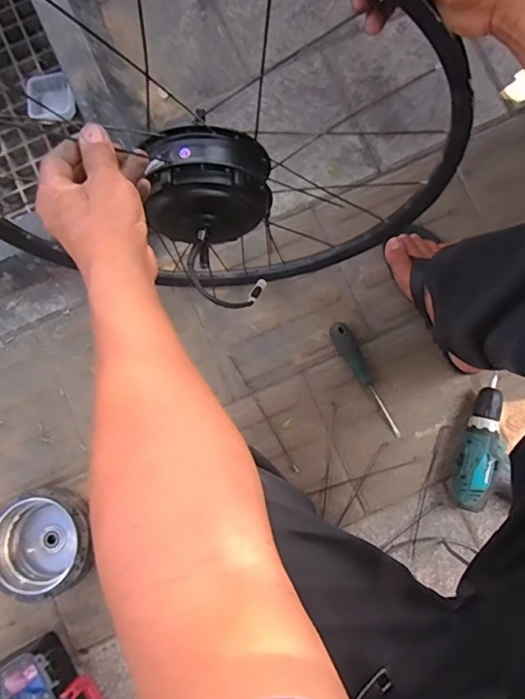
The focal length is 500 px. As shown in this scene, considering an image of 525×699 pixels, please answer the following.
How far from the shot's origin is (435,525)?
0.791 metres

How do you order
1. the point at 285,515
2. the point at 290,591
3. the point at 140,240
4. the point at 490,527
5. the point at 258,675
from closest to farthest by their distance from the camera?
the point at 258,675 → the point at 290,591 → the point at 285,515 → the point at 140,240 → the point at 490,527

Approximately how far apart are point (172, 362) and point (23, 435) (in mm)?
584

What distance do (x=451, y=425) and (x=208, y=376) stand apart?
0.401 m

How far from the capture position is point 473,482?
748 millimetres

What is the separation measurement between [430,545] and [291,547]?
1.763 ft

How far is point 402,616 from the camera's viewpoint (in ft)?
1.289

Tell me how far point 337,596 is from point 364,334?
553 mm

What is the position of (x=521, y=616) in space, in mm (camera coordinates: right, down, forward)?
(206, 213, 401)

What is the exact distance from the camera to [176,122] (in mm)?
874

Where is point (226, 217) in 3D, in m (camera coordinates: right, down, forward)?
(-0.038, -0.142, 0.538)

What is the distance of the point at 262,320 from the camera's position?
821 millimetres

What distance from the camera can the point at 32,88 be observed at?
907mm

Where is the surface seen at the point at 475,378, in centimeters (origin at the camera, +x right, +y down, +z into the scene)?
(35.0, 4.7, 82.4)

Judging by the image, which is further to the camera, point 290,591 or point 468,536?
point 468,536

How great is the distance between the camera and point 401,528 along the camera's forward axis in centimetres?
79.2

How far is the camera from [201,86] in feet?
2.874

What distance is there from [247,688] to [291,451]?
0.626 metres

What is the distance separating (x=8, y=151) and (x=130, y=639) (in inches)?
37.29

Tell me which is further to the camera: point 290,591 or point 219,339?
point 219,339

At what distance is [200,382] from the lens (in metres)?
0.335

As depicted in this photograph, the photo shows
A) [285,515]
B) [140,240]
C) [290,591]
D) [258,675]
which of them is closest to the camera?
[258,675]

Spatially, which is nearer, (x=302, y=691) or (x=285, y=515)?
(x=302, y=691)
